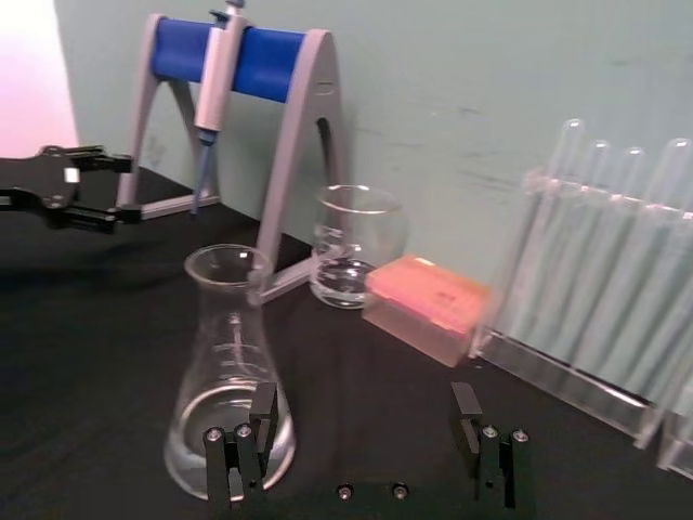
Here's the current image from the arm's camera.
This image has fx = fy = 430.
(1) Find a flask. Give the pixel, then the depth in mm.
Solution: 231,373, 245 millimeters
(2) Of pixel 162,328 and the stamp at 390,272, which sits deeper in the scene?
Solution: No stamp in view, so I can't say.
